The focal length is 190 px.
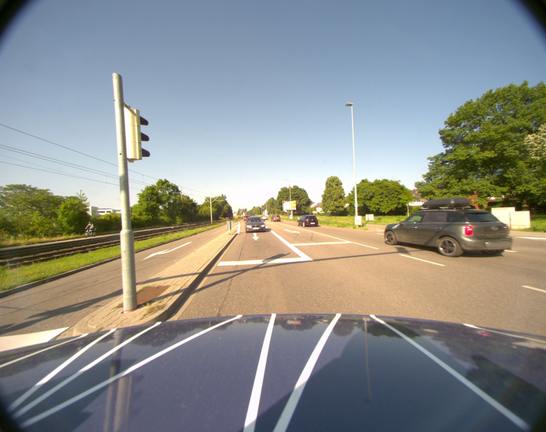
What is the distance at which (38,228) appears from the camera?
68.5 ft

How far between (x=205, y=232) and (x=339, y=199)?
55581mm

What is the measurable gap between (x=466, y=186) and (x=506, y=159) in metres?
6.57

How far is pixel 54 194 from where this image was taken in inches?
2582

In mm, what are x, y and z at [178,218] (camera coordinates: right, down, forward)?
(-27819, 106, 55971)

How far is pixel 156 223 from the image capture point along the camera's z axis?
4255 centimetres

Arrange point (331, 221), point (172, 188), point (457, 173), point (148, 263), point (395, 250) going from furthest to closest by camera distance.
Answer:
point (172, 188) > point (457, 173) > point (331, 221) > point (395, 250) > point (148, 263)

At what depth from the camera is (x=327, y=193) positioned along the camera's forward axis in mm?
69901

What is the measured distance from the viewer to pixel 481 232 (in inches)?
211

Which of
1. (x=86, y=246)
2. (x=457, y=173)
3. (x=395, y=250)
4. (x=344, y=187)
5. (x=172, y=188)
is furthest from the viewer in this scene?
(x=344, y=187)

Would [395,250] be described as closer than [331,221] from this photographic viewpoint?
Yes

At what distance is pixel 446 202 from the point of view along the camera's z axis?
38825 mm

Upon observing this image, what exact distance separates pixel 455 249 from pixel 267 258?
6167 millimetres

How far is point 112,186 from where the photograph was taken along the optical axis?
2.75 meters

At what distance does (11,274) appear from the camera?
21.8 feet

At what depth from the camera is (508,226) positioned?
4914 mm

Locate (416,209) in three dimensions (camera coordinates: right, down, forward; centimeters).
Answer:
(3797, -240, 5122)

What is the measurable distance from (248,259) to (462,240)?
691cm

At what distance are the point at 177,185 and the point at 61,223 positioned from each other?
1086 inches

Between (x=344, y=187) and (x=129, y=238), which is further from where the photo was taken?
(x=344, y=187)

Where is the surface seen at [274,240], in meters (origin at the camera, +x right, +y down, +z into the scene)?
(0.02, 1.40, 12.05)

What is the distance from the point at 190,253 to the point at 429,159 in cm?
4882

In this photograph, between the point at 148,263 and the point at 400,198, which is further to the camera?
the point at 400,198
